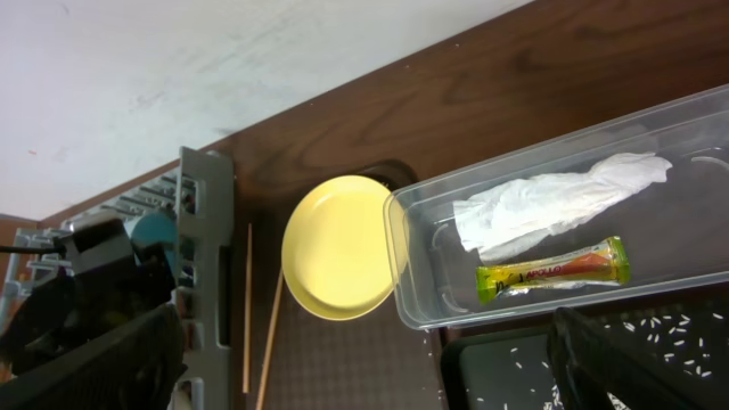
How far across, left or right, is the white napkin @ [532, 208] from the jaws? -> right 17.0 cm
In this image, is the glossy yellow plate @ [335, 262] less than 100 cm from the tips of the fingers? -> yes
How far must I push the gripper forward so the fingertips line up with the green-and-yellow wrapper @ [594, 265]? -> 21.3 cm
What advance is still needed to bring the fingertips level with the white napkin @ [532, 208]? -> 26.3 cm
On which side, left or right, of the fingers is the green-and-yellow wrapper @ [594, 265]? -> right
